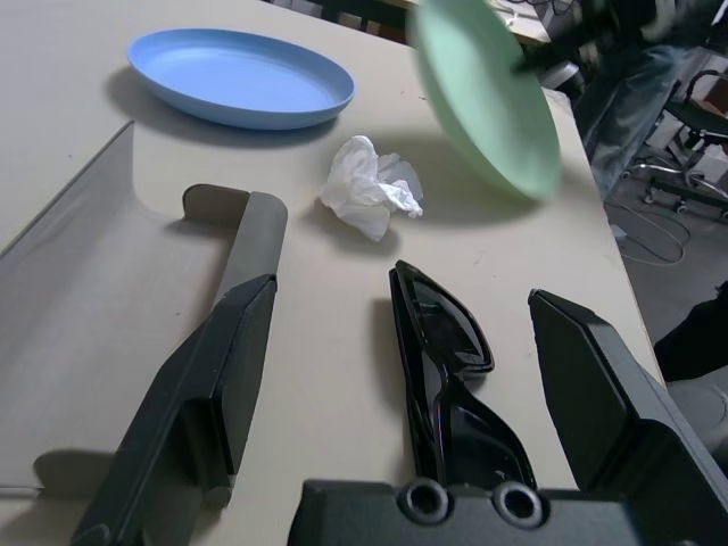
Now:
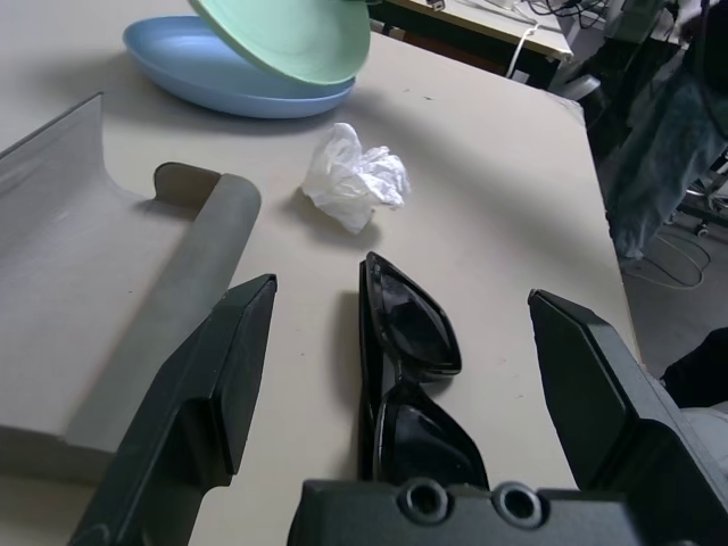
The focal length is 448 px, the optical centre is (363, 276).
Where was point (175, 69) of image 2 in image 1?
[180, 85]
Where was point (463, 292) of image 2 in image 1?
[483, 292]
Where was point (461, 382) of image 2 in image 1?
[494, 379]
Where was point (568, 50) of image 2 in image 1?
[548, 39]
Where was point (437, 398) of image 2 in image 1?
[477, 395]
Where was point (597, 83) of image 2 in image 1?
[576, 69]
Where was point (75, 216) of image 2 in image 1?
[113, 242]
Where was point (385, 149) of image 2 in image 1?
[395, 156]
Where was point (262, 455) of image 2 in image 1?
[326, 461]
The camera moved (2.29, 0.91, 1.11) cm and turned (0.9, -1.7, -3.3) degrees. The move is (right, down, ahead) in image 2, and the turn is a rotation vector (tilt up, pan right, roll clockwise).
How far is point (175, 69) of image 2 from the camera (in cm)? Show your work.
In image 1: (180, 85)
Lens distortion: small
With the camera's turn undone = (180, 85) rotated by (-0.9, 1.7, 3.3) degrees = (207, 86)
Shift in x = 207 - 175 = 32 px
Pixels from centre = 207 - 363 = -156 px
Depth = (focal length · move right - pixels from centre · move ahead) / shift = (448 · 2.29 - (-156) · 1.11) / 32 = (1025.92 - (-173.16)) / 32 = 1199.08 / 32 = 37.5 cm
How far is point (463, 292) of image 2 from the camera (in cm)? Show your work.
In image 1: (483, 292)
Lens distortion: small
With the camera's turn undone = (483, 292) rotated by (-0.9, 1.7, 3.3) degrees = (496, 307)
Shift in x = 496 - 463 = 33 px
Pixels from centre = 496 - 363 = 133 px
Depth = (focal length · move right - pixels from centre · move ahead) / shift = (448 · 2.29 - 133 · 1.11) / 33 = (1025.92 - 147.63) / 33 = 878.29 / 33 = 26.6 cm
